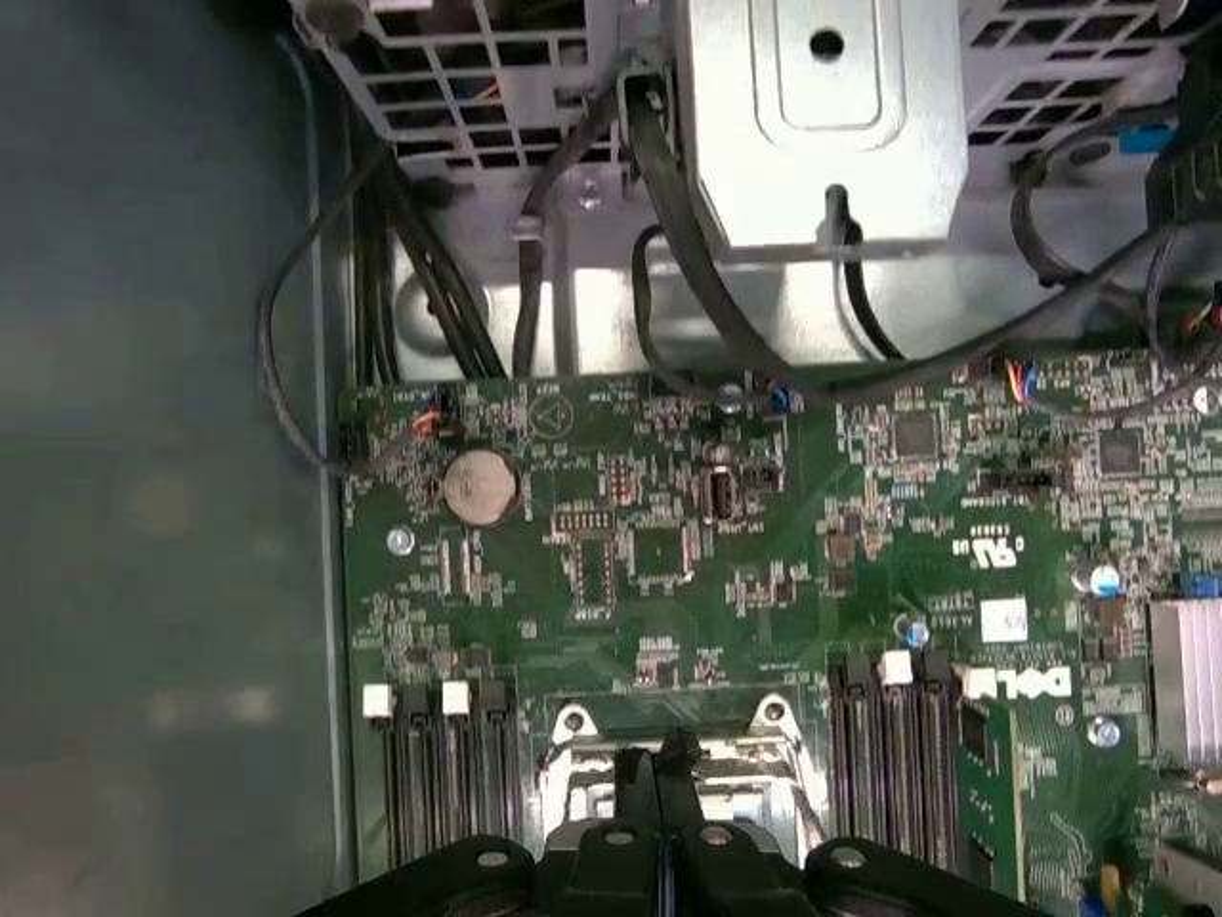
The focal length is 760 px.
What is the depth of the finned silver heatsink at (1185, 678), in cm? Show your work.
Physical size ≈ 4.6 cm
Endpoints: (1185, 600), (1185, 765)
Size in the image = 765 - 600 = 165 px
Distance = focal length * physical size / size in the image = 760 * 4.6 / 165 = 21.2 cm
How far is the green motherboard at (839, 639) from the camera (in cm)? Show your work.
Physical size ≈ 22.9 cm
Endpoints: (350, 639), (1150, 639)
Size in the image = 1150 - 350 = 800 px
Distance = focal length * physical size / size in the image = 760 * 22.9 / 800 = 21.8 cm
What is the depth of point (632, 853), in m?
0.105
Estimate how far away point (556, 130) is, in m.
0.202
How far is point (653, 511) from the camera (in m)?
0.216
